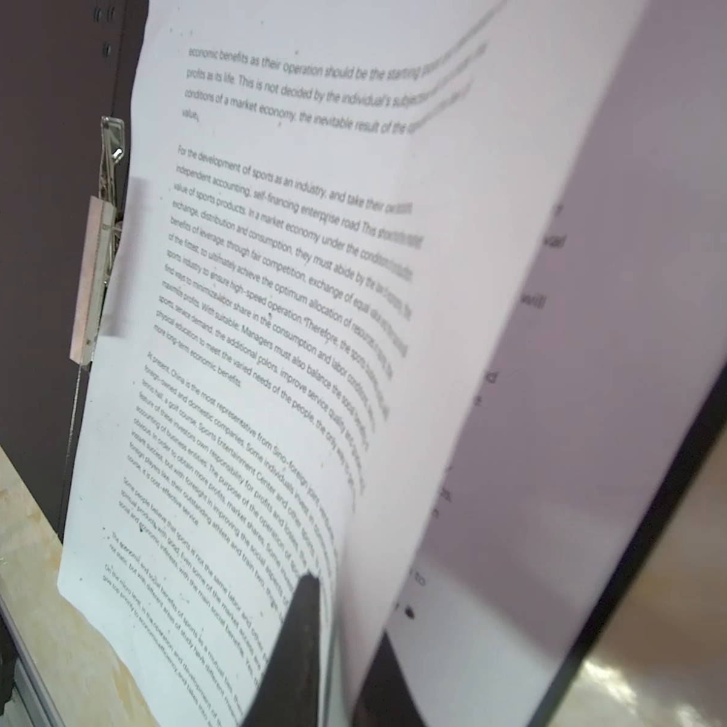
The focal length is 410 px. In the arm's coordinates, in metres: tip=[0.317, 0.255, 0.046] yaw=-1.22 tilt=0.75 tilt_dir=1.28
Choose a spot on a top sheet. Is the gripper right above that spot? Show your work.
Top sheet: at (254, 315)
Where the gripper would land: (389, 542)
Offset right in the image ≈ -0.053 m
Offset up in the image ≈ 0.064 m
Image right, in the arm's axes = (cos(yaw), sin(yaw)) = (cos(-1.22), sin(-1.22)) = (0.344, -0.939)
Image up, in the arm's axes = (-sin(yaw), cos(yaw)) = (0.939, 0.344)
Move = offset right × image right + offset up × image up = -0.053 × (0.344, -0.939) + 0.064 × (0.939, 0.344) = (0.042, 0.072) m
New position = tip + move = (0.317, 0.255) + (0.042, 0.072) = (0.359, 0.327) m
Length of the move = √(0.042² + 0.072²) = 0.083 m
Lined up (within 0.02 m)? 0.083 ≥ 0.02, so no
